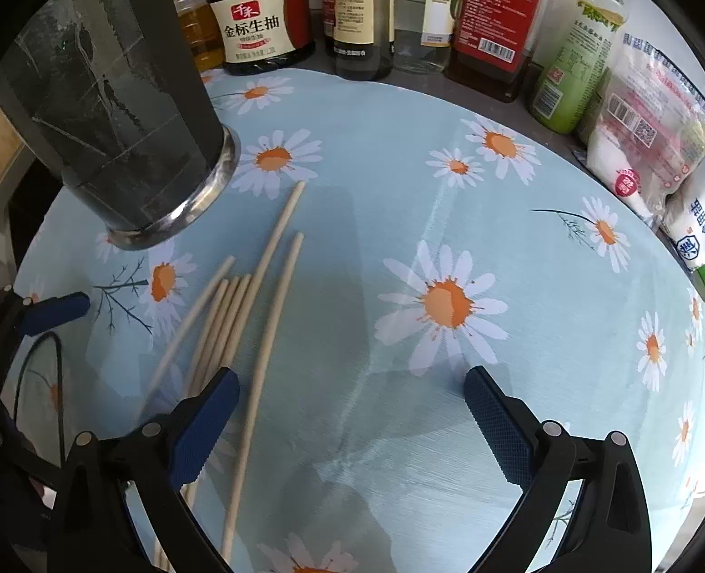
1. How far into the scene is the surface at x=519, y=188, counting from the camera?
15.3 centimetres
2. The surface at x=276, y=86 vs the surface at x=555, y=172, which is nearer the lens?
the surface at x=555, y=172
3. I'd like to know the distance between the surface at x=345, y=474 and the surface at x=276, y=86.
28.3 centimetres
4. What's the as-the-crow-flies distance from the surface at x=385, y=55 to the surface at x=519, y=188?
15.5 centimetres
5. Depth estimate for the surface at x=249, y=435, please.
10.5 centimetres
6. Tell me how far it is between the surface at x=249, y=435 and the surface at x=225, y=271.
8.1 centimetres
7. Depth-wise, which is further back, the surface at x=345, y=474 or the surface at x=385, y=55?
the surface at x=385, y=55
8. what depth is the surface at x=225, y=271 at
13.3 centimetres
